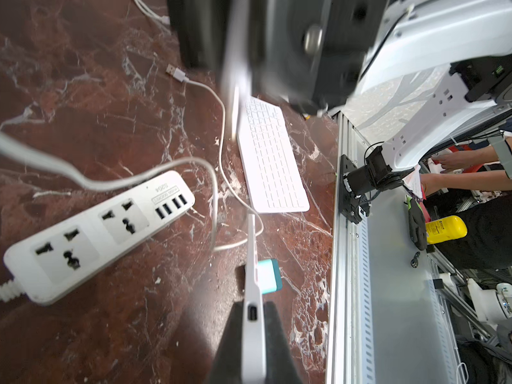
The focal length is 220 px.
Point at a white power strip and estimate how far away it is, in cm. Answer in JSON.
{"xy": [55, 259], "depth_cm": 17.3}
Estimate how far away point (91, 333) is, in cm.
19.2
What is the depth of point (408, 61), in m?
0.217
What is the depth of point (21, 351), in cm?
16.6
